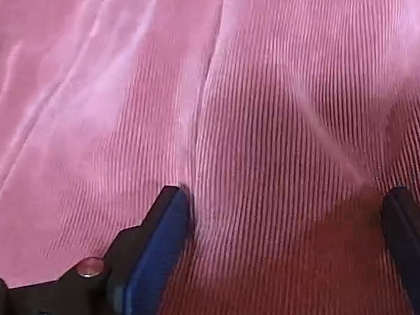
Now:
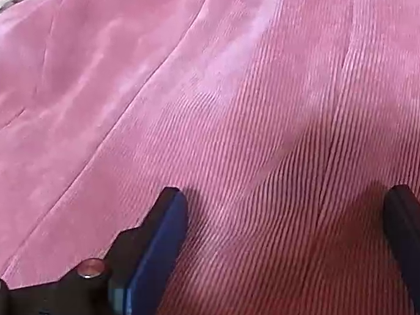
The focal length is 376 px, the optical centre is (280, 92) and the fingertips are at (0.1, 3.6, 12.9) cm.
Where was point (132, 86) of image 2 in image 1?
[34, 112]
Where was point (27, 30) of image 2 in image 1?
out of view
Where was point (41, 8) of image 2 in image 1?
out of view
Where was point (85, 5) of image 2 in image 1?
out of view
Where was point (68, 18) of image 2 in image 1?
out of view
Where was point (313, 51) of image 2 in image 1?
[184, 57]
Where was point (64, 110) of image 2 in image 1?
out of view
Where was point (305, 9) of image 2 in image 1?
[179, 12]
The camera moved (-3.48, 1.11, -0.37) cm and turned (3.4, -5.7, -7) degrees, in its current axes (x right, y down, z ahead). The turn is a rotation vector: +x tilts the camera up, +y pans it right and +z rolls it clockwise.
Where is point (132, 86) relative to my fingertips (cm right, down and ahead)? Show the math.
Same point in image 1: (34, 112)
Lens distortion: too large to triangulate
Depth by eye ≈ 16.2 cm
Right of the camera ≈ -6.8 cm
Down from the camera ≈ -0.3 cm
Offset = (right, down, depth) − fingertips = (-6.8, -0.3, 16.2) − (0.1, 3.6, 12.9) = (-6.9, -3.9, 3.3) cm
Between the fingers? no
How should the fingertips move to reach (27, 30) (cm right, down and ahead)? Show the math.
Same point in image 1: out of view, so can't triangulate
Depth by eye ≈ 18.5 cm
Right of the camera ≈ -15.2 cm
Down from the camera ≈ -3.7 cm
Offset = (right, down, depth) − fingertips = (-15.2, -3.7, 18.5) − (0.1, 3.6, 12.9) = (-15.3, -7.3, 5.6) cm
Between the fingers? no
